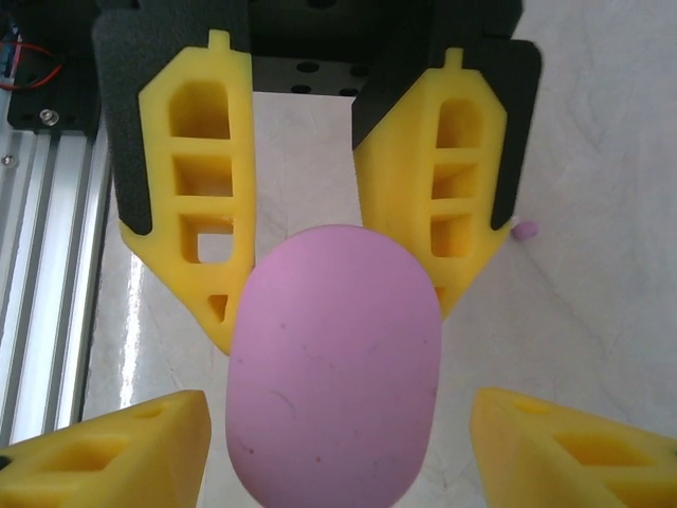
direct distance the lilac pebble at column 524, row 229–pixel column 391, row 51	31.3 centimeters
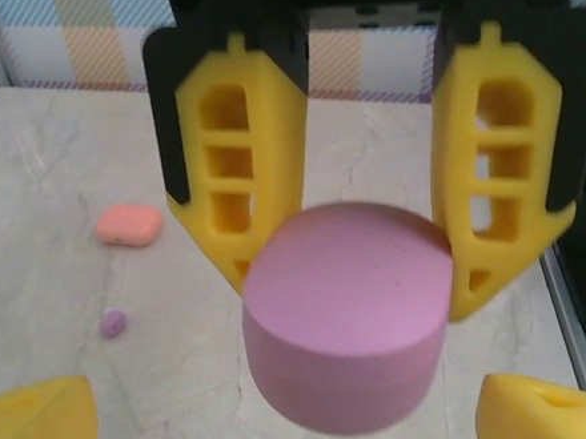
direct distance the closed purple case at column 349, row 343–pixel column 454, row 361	33.0 centimeters
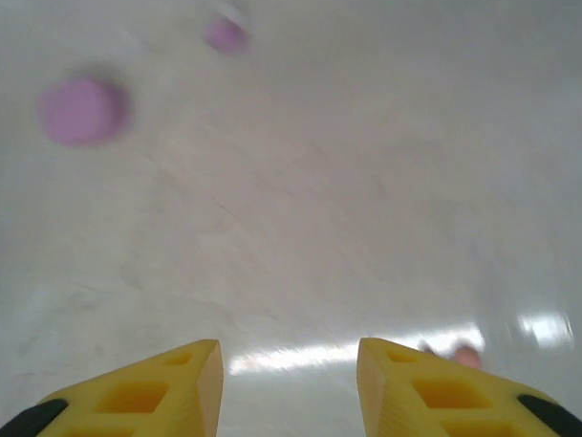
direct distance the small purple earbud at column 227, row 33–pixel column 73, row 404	21.7 centimeters
